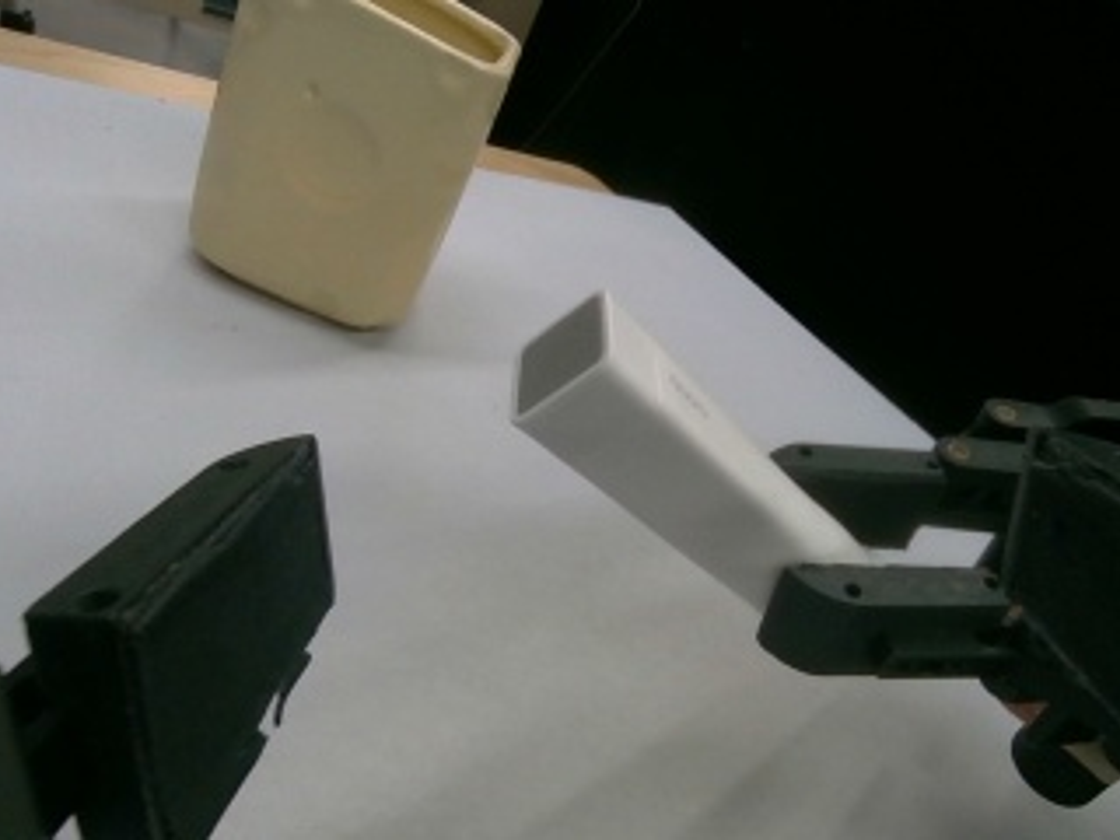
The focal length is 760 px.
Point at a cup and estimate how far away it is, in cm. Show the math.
Position in the image: (362, 82)
Opposite edges: (217, 90), (464, 188)
Apparent size = √((464 − 217)² + (188 − 90)²) = 266 px
Real size ≈ 8.0 cm
Distance = focal length × real size ÷ apparent size = 760 × 8.0 ÷ 266 = 22.9 cm
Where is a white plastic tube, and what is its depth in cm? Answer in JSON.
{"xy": [617, 411], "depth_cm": 11.0}
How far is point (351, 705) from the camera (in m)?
0.170
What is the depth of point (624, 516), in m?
0.276
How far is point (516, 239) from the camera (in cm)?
42.7
